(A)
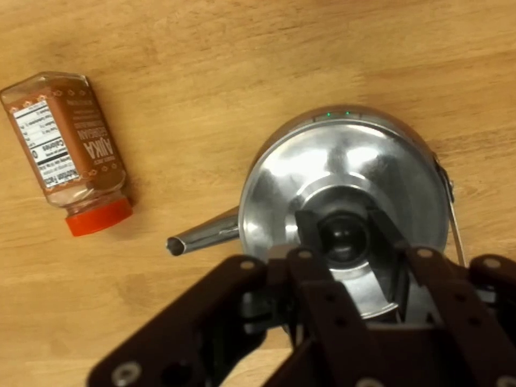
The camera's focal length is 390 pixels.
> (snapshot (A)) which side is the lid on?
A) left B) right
B)
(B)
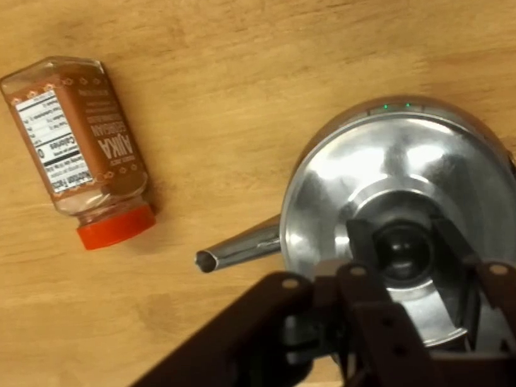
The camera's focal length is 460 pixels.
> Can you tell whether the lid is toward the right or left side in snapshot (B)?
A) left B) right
B)
